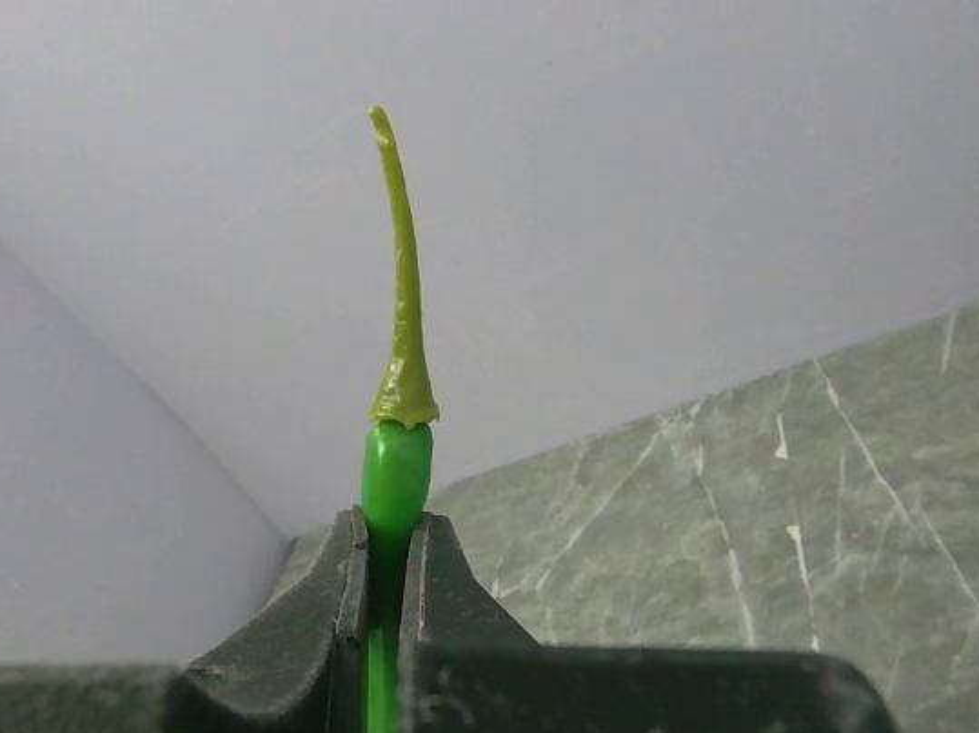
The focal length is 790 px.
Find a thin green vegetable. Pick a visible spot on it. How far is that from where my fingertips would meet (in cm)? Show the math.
Where the fingertips would meet: pixel (405, 531), depth ≈ 14.9 cm
Thin green vegetable: pixel (396, 458), depth ≈ 13.3 cm
Forward = object depth − fingertip depth = 13.3 − 14.9 = -1.6 cm
Right of the fingertips ≈ -0.1 cm
Down from the fingertips ≈ -1.4 cm
Straight-line distance = √(forward² + right² + down²) = √((-1.6)² + (-0.1)² + (-1.4)²) = 2.1 cm
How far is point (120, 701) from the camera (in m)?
0.03
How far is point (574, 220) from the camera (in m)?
0.57
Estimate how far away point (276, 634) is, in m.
0.09
